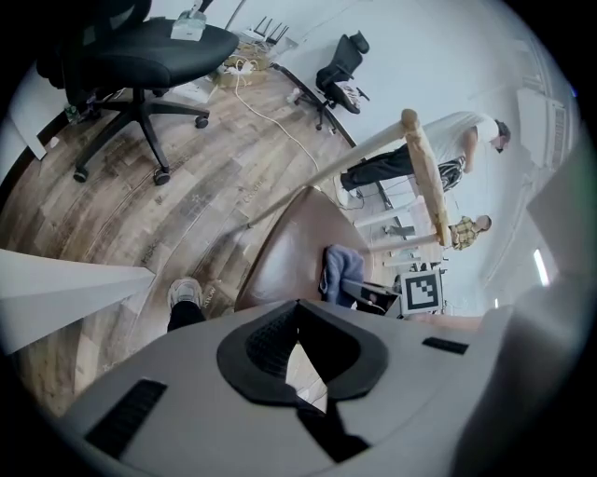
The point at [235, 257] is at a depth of fifty-eight centimetres.
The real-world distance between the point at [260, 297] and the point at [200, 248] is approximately forty-four centimetres.
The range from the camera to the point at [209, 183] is fifty-six centimetres.
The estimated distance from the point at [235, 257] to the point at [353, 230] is forty-eight centimetres.
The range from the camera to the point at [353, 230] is forty-two centimetres.
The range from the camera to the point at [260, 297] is twenty centimetres.
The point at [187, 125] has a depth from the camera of fifty centimetres.
